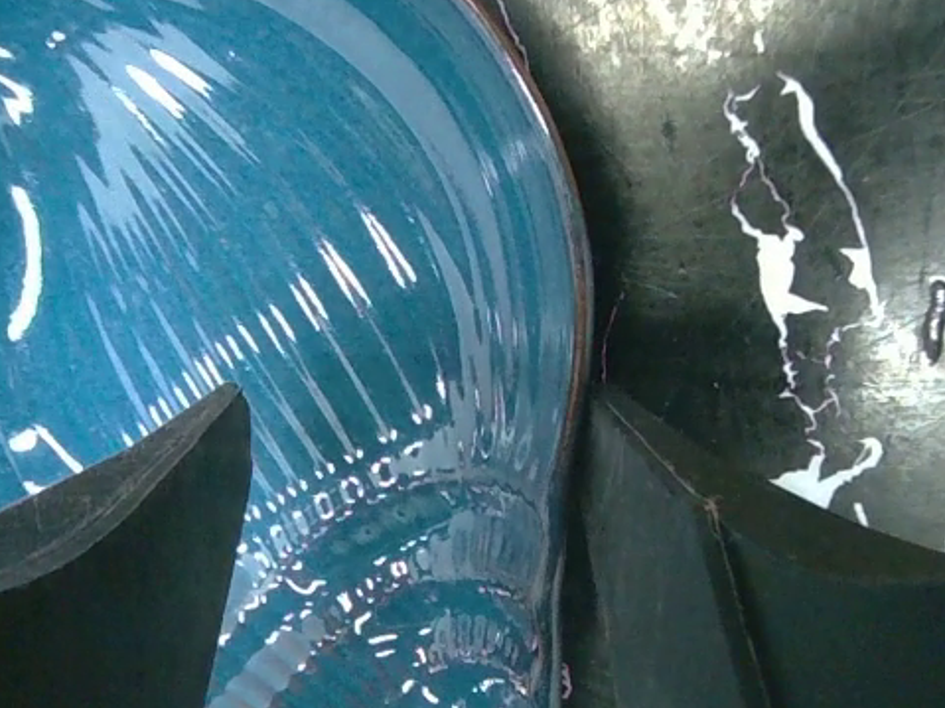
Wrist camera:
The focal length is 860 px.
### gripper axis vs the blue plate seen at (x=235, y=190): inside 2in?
Yep

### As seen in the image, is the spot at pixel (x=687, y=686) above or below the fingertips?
In the image, the spot at pixel (x=687, y=686) is below the fingertips.

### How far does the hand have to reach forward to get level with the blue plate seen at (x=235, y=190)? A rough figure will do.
Roughly 4cm ahead of the tips.

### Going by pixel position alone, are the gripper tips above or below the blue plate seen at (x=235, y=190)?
In the photo, the gripper tips are below the blue plate seen at (x=235, y=190).

